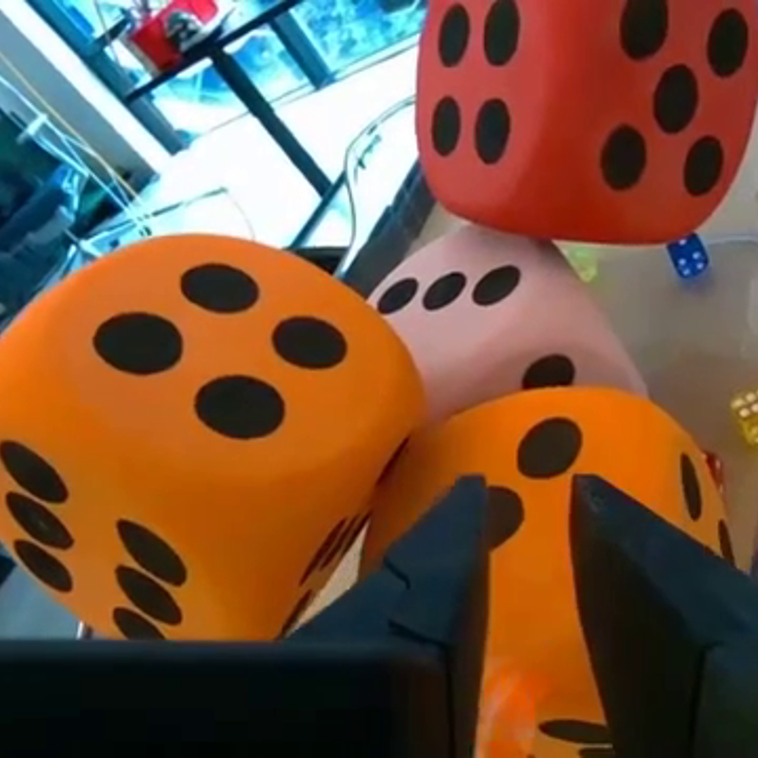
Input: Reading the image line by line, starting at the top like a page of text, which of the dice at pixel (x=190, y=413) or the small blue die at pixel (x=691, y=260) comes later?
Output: the dice
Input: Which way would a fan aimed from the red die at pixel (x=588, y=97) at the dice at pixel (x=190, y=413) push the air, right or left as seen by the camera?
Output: left
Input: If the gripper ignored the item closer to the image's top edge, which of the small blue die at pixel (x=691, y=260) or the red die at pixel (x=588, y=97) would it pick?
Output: the small blue die
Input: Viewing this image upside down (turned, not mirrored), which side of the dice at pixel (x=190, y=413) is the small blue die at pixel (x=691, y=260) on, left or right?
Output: left
